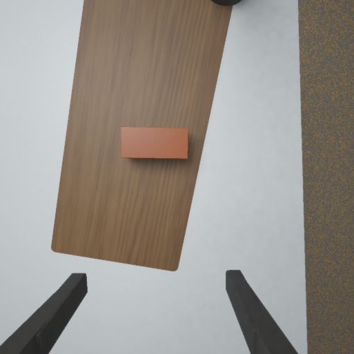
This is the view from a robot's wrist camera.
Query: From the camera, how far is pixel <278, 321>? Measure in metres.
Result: 0.440 metres
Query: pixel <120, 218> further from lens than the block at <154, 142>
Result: yes
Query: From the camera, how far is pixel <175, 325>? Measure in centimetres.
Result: 43.1 centimetres
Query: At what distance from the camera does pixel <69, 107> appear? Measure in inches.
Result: 15.1 inches
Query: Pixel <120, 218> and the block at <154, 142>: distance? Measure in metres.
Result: 0.164 metres
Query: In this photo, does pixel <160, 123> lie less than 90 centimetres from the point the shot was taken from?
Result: yes
